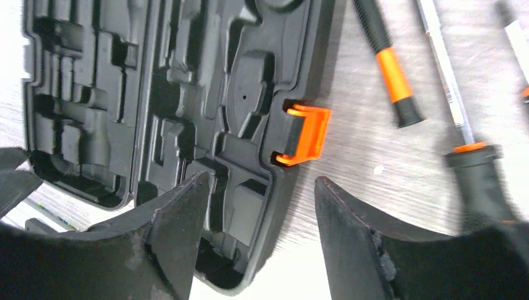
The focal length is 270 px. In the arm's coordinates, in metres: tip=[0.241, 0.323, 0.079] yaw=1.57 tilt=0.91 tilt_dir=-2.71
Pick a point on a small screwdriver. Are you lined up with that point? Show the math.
Small screwdriver: at (511, 24)
Going straight down, the gripper lands at: (271, 177)
Offset right in the image ~ 0.118 m
Offset up in the image ~ 0.086 m
Image right, in the arm's axes = (cos(yaw), sin(yaw)) = (cos(1.57), sin(1.57)) = (0.001, 1.000)
Image up, in the arm's axes = (-sin(yaw), cos(yaw)) = (-1.000, 0.001)
Move = offset right * image right + offset up * image up = 0.118 * (0.001, 1.000) + 0.086 * (-1.000, 0.001) = (-0.086, 0.118) m
Target = tip + move = (0.241, 0.323) + (-0.086, 0.118) = (0.155, 0.441) m
Length of the move = sqrt((-0.086)**2 + 0.118**2) = 0.146 m
Lined up (within 0.02 m)? 0.146 >= 0.02, so no
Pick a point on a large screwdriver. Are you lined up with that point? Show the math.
Large screwdriver: at (471, 159)
Going straight down, the gripper lands at: (271, 177)
Offset right in the image ~ 0.102 m
Offset up in the image ~ 0.014 m
Image right, in the arm's axes = (cos(yaw), sin(yaw)) = (cos(1.57), sin(1.57)) = (0.001, 1.000)
Image up, in the arm's axes = (-sin(yaw), cos(yaw)) = (-1.000, 0.001)
Move = offset right * image right + offset up * image up = 0.102 * (0.001, 1.000) + 0.014 * (-1.000, 0.001) = (-0.014, 0.102) m
Target = tip + move = (0.241, 0.323) + (-0.014, 0.102) = (0.227, 0.425) m
Length of the move = sqrt((-0.014)**2 + 0.102**2) = 0.103 m
Lined up (within 0.02 m)? 0.103 >= 0.02, so no
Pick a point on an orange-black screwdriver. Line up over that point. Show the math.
Orange-black screwdriver: at (375, 25)
Going straight down, the gripper lands at: (271, 177)
Offset right in the image ~ 0.051 m
Offset up in the image ~ 0.094 m
Image right, in the arm's axes = (cos(yaw), sin(yaw)) = (cos(1.57), sin(1.57)) = (0.001, 1.000)
Image up, in the arm's axes = (-sin(yaw), cos(yaw)) = (-1.000, 0.001)
Move = offset right * image right + offset up * image up = 0.051 * (0.001, 1.000) + 0.094 * (-1.000, 0.001) = (-0.094, 0.051) m
Target = tip + move = (0.241, 0.323) + (-0.094, 0.051) = (0.147, 0.374) m
Length of the move = sqrt((-0.094)**2 + 0.051**2) = 0.107 m
Lined up already (within 0.02 m)? 0.107 >= 0.02, so no
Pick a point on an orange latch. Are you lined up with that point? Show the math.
Orange latch: at (316, 115)
Going straight down, the gripper lands at: (271, 177)
Offset right in the image ~ 0.023 m
Offset up in the image ~ 0.037 m
Image right, in the arm's axes = (cos(yaw), sin(yaw)) = (cos(1.57), sin(1.57)) = (0.001, 1.000)
Image up, in the arm's axes = (-sin(yaw), cos(yaw)) = (-1.000, 0.001)
Move = offset right * image right + offset up * image up = 0.023 * (0.001, 1.000) + 0.037 * (-1.000, 0.001) = (-0.037, 0.023) m
Target = tip + move = (0.241, 0.323) + (-0.037, 0.023) = (0.204, 0.346) m
Length of the move = sqrt((-0.037)**2 + 0.023**2) = 0.044 m
Lined up (within 0.02 m)? 0.044 >= 0.02, so no
